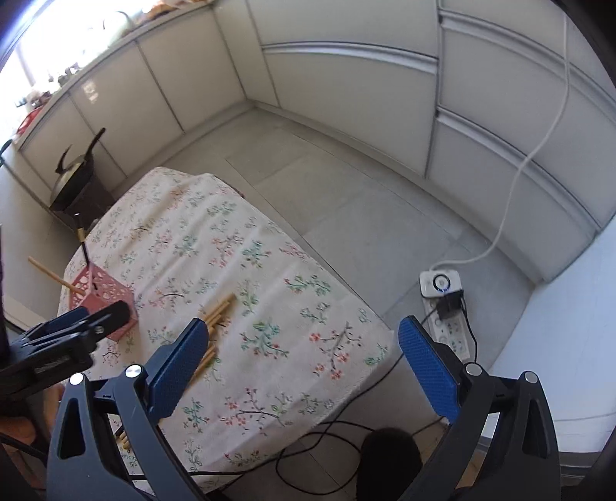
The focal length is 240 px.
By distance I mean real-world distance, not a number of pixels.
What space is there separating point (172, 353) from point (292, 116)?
1108 millimetres

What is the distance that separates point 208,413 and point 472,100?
2.079 ft

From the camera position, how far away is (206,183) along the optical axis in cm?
42.6

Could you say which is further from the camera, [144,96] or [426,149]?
[144,96]

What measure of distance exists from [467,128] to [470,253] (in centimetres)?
31.7

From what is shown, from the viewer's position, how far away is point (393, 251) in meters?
0.565

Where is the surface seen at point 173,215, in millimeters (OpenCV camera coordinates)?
(-249, -76, 399)

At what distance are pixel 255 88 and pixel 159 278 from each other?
109.0cm

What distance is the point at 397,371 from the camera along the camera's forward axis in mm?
422

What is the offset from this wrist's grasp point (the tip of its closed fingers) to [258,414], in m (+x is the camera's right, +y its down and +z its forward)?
(-0.048, 0.127, 0.072)

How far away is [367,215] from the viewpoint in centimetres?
63.7

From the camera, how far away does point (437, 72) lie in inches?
11.91

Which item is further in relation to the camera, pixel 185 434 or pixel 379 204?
pixel 379 204

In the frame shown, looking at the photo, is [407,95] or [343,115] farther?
[343,115]

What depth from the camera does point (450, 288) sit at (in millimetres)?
434

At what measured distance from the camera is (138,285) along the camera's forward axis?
32.8cm

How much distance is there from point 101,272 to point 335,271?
1.615 feet

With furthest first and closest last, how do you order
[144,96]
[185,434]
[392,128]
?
[144,96], [392,128], [185,434]

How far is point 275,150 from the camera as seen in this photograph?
2.948 ft

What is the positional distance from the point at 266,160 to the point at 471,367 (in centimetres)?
93.1

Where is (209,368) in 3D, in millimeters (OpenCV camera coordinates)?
(-111, 132, 239)

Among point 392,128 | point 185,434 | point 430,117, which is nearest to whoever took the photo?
point 185,434

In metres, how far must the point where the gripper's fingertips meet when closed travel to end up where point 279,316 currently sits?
0.133

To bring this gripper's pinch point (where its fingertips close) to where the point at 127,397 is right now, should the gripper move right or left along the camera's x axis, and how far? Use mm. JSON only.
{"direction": "left", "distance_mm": 55}

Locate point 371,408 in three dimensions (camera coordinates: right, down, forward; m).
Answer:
(0.136, 0.309, 0.394)

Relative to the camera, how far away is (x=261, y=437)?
7.36 inches

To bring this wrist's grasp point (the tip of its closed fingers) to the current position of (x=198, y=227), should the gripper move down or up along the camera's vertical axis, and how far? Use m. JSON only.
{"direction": "up", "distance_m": 0.081}
